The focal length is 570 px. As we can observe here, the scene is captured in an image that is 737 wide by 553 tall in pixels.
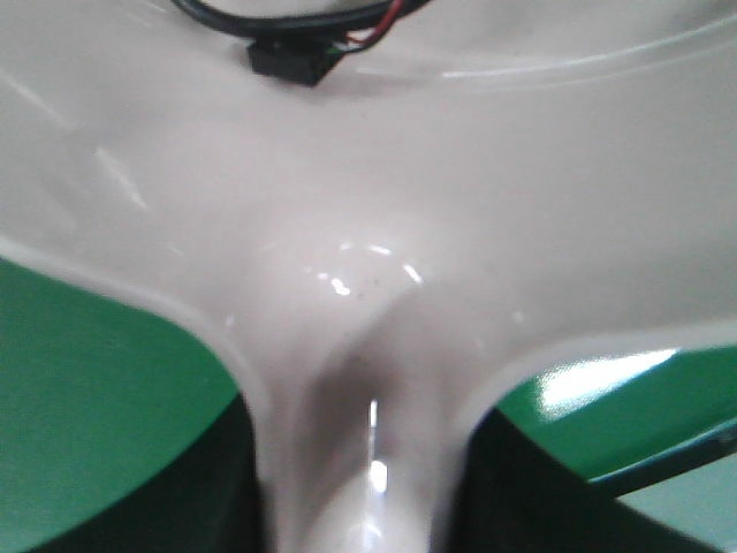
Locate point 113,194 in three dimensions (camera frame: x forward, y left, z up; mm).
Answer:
(119, 50, 12)

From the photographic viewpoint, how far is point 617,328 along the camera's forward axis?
0.145 metres

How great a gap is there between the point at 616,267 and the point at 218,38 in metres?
0.100

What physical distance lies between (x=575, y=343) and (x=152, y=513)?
121mm

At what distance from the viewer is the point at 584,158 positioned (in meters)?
0.128

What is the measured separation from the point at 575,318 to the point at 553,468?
0.061 m

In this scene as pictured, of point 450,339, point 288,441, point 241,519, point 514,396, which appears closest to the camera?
point 241,519

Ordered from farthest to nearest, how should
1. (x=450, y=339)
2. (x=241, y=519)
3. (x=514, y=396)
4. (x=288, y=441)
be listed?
(x=514, y=396)
(x=450, y=339)
(x=288, y=441)
(x=241, y=519)

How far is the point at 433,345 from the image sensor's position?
119 mm

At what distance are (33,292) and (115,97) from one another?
11.3 cm

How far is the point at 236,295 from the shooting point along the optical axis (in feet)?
0.407

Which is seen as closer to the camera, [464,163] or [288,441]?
[288,441]

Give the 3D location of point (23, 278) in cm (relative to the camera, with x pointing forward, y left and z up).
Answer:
(19.5, 11.2, -0.9)

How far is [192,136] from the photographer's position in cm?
12.9

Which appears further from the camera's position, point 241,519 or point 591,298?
point 591,298

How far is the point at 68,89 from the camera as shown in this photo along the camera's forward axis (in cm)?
11.5

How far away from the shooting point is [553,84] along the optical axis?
13.7 centimetres

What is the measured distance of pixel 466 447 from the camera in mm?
85

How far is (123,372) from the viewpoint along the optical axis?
236 millimetres

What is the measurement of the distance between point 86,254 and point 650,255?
12.9 cm

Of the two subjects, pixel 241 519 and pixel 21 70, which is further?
pixel 21 70

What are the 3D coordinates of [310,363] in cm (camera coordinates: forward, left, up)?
(11.3, 0.8, -2.2)

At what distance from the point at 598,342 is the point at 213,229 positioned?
0.358 ft
